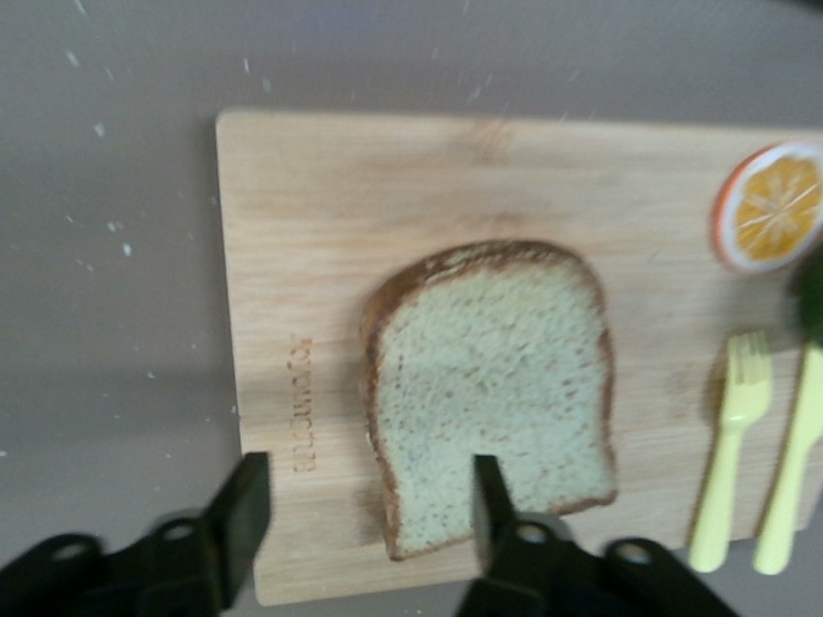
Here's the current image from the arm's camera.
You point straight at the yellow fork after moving 18.2 cm right and 7.0 cm down.
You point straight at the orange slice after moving 17.2 cm right and 8.3 cm up.
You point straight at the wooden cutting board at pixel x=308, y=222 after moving 2.7 cm left and 7.7 cm up.
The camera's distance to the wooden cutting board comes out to 20.6 cm.
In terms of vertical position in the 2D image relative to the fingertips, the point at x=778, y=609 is further down.
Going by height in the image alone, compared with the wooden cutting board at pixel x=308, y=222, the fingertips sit lower.
